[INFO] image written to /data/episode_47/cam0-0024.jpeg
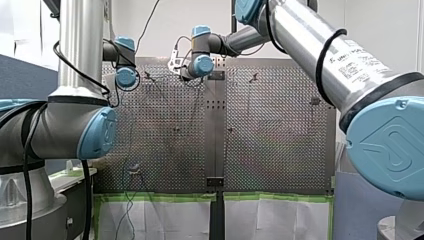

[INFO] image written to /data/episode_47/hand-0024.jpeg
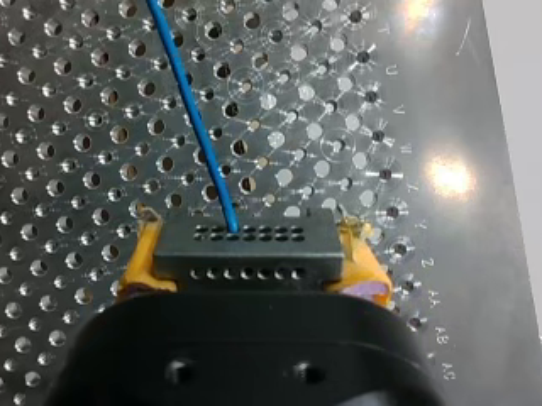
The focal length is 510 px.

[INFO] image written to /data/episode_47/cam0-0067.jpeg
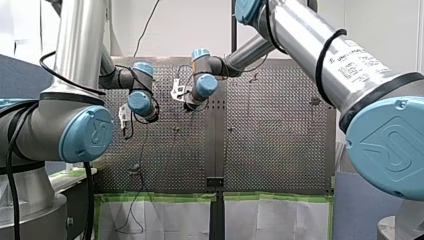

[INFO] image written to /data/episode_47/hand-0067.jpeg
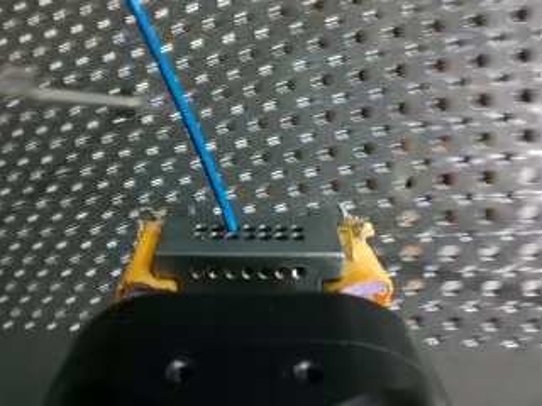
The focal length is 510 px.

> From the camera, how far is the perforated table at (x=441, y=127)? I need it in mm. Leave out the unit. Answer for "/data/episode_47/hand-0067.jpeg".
283
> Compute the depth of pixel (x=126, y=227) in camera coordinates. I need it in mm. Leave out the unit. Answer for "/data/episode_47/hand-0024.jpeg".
279
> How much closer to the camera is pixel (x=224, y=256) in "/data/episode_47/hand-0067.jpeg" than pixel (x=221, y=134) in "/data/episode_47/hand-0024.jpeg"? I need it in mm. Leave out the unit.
167
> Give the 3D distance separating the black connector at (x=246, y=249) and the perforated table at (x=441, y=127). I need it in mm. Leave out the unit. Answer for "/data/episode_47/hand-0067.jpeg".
203
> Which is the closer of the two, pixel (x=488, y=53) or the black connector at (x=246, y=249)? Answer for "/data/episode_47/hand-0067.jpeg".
black connector at (x=246, y=249)
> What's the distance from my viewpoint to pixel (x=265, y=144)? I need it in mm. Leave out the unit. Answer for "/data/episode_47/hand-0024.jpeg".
277
